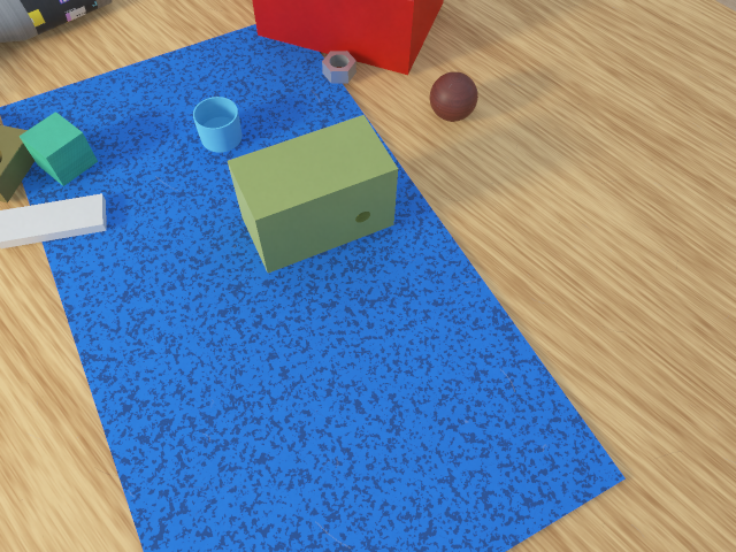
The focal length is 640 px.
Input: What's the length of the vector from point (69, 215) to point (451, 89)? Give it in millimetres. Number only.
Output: 309
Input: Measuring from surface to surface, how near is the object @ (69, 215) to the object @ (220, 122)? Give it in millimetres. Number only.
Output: 88
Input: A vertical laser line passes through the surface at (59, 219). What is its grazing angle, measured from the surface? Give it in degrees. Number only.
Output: 90
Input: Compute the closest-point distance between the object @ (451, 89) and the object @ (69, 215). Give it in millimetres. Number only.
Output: 270
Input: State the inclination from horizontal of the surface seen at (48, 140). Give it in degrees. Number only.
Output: 0
